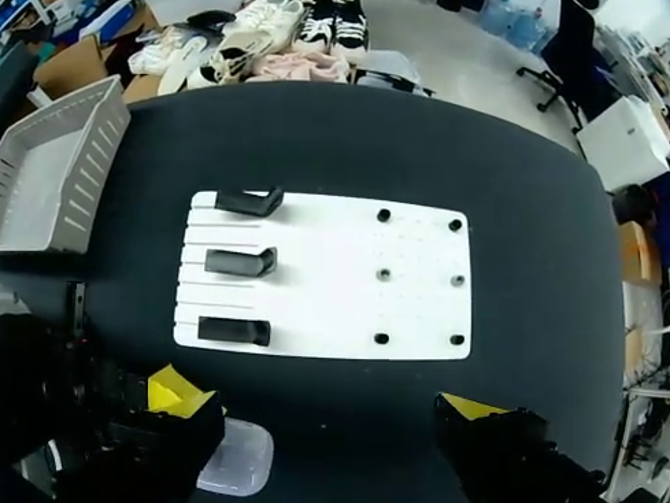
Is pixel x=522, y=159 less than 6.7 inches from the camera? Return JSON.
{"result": false}
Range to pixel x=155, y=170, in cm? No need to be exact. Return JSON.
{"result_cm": 30}
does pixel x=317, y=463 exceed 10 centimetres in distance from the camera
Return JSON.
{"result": true}
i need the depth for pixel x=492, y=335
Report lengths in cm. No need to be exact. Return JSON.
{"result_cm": 28}
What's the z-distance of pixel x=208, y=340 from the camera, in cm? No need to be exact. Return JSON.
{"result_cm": 25}
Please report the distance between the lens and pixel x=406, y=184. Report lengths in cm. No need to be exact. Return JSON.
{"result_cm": 32}
